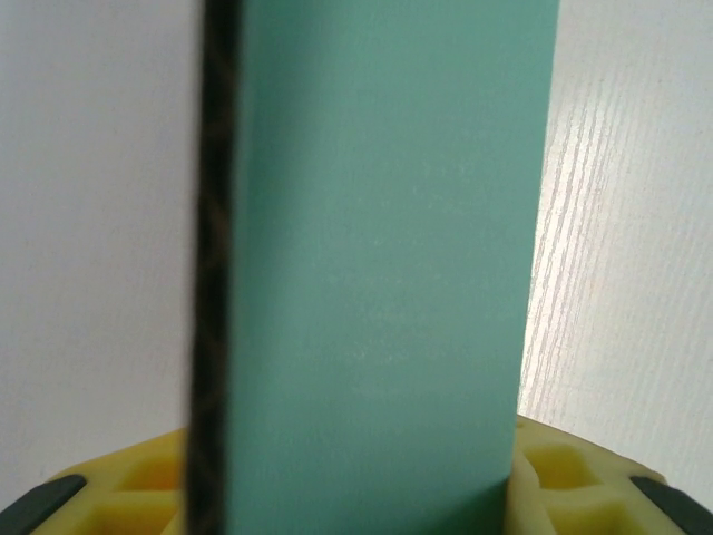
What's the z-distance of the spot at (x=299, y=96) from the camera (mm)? approx. 52 mm
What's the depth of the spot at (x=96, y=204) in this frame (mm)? approx. 151 mm
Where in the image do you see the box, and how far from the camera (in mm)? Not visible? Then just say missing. (x=379, y=279), 57 mm
